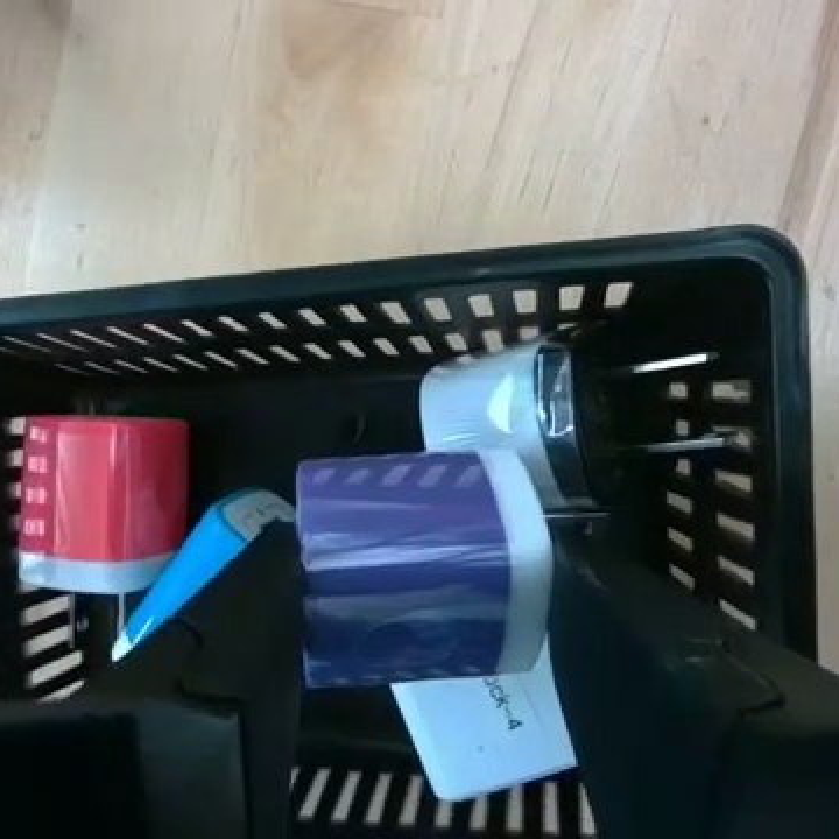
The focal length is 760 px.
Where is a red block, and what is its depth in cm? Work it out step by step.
Location: (101, 499)
Edge pixels: (100, 592), (106, 417)
Span in the image = √((106 − 100)² + (592 − 417)²) = 175 px
Physical span ≈ 3.3 cm
Depth = focal length × physical span / span in the image = 760 × 3.3 / 175 = 14.3 cm
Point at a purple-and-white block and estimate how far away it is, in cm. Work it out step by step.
Location: (422, 574)
Edge pixels: (303, 574), (550, 561)
Span in the image = √((550 − 303)² + (574 − 561)²) = 247 px
Physical span ≈ 3.0 cm
Depth = focal length × physical span / span in the image = 760 × 3.0 / 247 = 9.2 cm
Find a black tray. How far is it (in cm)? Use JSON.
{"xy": [320, 304], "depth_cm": 11.1}
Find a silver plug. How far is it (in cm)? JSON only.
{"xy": [520, 406], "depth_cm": 11.7}
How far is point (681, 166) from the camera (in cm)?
14.6
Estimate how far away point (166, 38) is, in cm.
16.6
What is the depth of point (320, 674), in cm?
9.1
